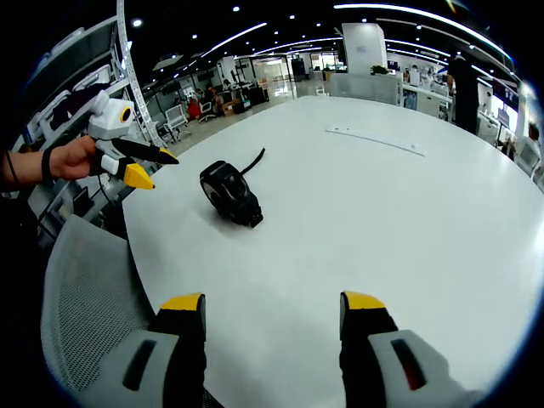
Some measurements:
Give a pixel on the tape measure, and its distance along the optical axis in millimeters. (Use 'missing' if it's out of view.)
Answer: (x=229, y=193), 238 millimetres
